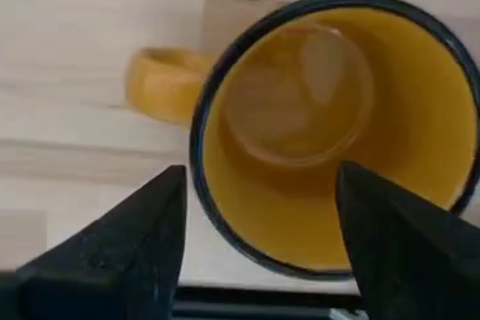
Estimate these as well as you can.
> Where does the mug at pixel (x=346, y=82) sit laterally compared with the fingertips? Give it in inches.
2.3 in right, more or less.
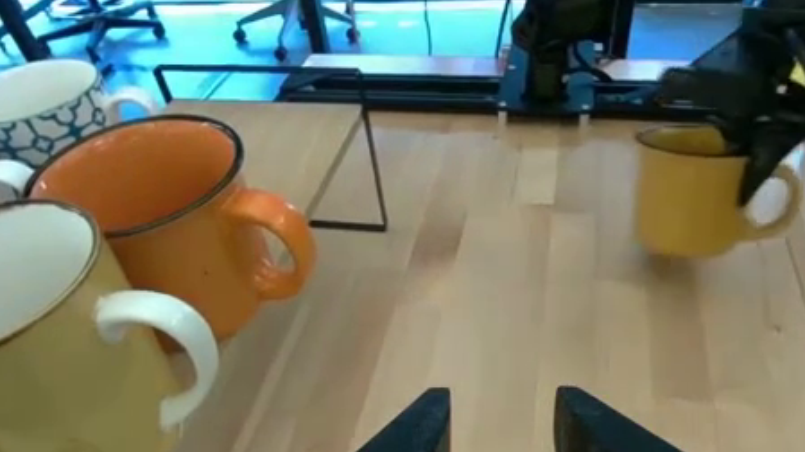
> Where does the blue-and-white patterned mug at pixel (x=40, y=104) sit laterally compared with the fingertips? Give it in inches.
10.0 in left, more or less.
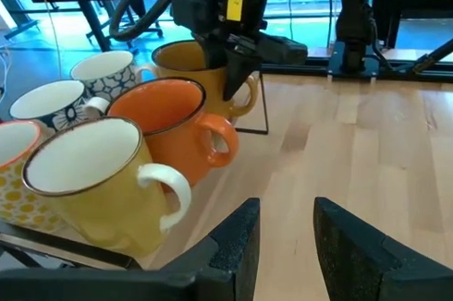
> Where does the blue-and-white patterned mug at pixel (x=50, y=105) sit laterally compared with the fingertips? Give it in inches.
9.5 in left, more or less.
